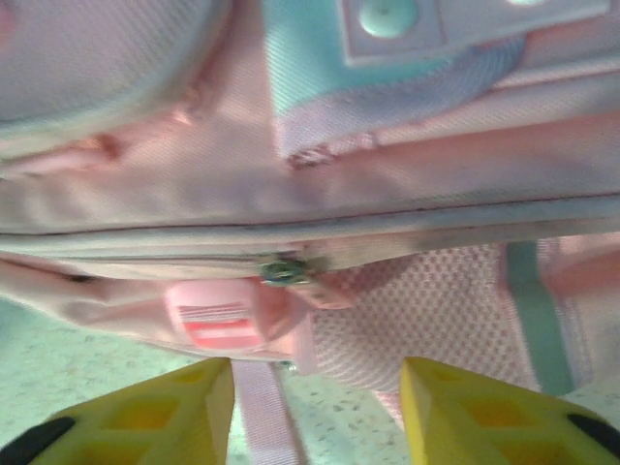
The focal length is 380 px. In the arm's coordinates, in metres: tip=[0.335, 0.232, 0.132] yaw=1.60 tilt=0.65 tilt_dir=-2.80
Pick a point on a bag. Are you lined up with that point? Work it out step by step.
Bag: pixel (358, 194)
Spot straight below the gripper: (346, 349)
Error right in the image ≈ 0.011 m
Error up in the image ≈ 0.046 m
Image right, in the arm's axes = (cos(yaw), sin(yaw)) = (cos(1.60), sin(1.60)) = (-0.029, 1.000)
Image up, in the arm's axes = (-sin(yaw), cos(yaw)) = (-1.000, -0.029)
Move = error right · image right + error up · image up = 0.011 · (-0.029, 1.000) + 0.046 · (-1.000, -0.029) = (-0.046, 0.010) m
Goal = tip + move = (0.335, 0.232) + (-0.046, 0.010) = (0.289, 0.242) m
Distance to move = √((-0.046)² + 0.010²) = 0.047 m
Lined up (within 0.02 m)? 0.047 ≥ 0.02, so no
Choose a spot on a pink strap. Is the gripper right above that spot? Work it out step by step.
Pink strap: pixel (267, 423)
Spot straight below the gripper: (346, 349)
Error right in the image ≈ -0.058 m
Error up in the image ≈ -0.052 m
Image right, in the arm's axes = (cos(yaw), sin(yaw)) = (cos(1.60), sin(1.60)) = (-0.029, 1.000)
Image up, in the arm's axes = (-sin(yaw), cos(yaw)) = (-1.000, -0.029)
Move = error right · image right + error up · image up = -0.058 · (-0.029, 1.000) + (-0.052) · (-1.000, -0.029) = (0.054, -0.056) m
Goal = tip + move = (0.335, 0.232) + (0.054, -0.056) = (0.389, 0.176) m
Distance to move = √(0.054² + (-0.056)²) = 0.078 m
Lined up (within 0.02 m)? 0.078 ≥ 0.02, so no
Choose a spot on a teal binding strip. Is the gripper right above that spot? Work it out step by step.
Teal binding strip: pixel (535, 305)
Spot straight below the gripper: (346, 349)
Error right in the image ≈ 0.063 m
Error up in the image ≈ 0.015 m
Image right, in the arm's axes = (cos(yaw), sin(yaw)) = (cos(1.60), sin(1.60)) = (-0.029, 1.000)
Image up, in the arm's axes = (-sin(yaw), cos(yaw)) = (-1.000, -0.029)
Move = error right · image right + error up · image up = 0.063 · (-0.029, 1.000) + 0.015 · (-1.000, -0.029) = (-0.017, 0.063) m
Goal = tip + move = (0.335, 0.232) + (-0.017, 0.063) = (0.318, 0.295) m
Distance to move = √((-0.017)² + 0.063²) = 0.065 m
Lined up (within 0.02 m)? 0.065 ≥ 0.02, so no
